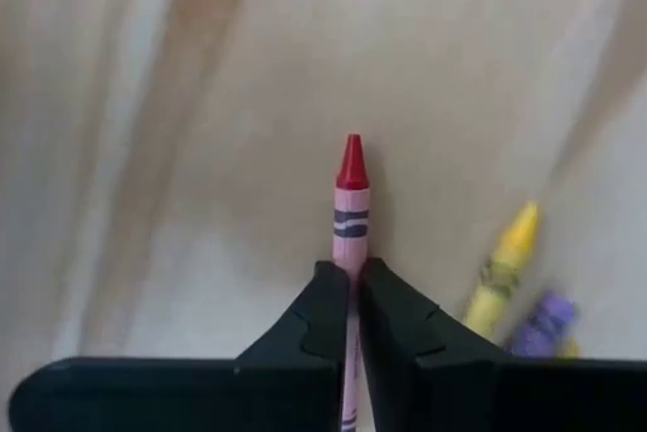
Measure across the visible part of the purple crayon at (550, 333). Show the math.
Real size ≈ 1.1 cm
Edge pixels: (528, 319), (563, 341)
Size in the image = √((563 − 528)² + (341 − 319)²) = 41 px
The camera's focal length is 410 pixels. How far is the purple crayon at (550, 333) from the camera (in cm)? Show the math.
Depth = focal length × real size / size in the image = 410 × 1.1 / 41 = 11.0 cm
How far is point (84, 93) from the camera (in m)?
0.09
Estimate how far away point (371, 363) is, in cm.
8.2
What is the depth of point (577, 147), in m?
0.10
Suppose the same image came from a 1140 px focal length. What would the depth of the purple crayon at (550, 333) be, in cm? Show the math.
Depth = focal length × real size / size in the image = 1140 × 1.1 / 41 = 30.6 cm
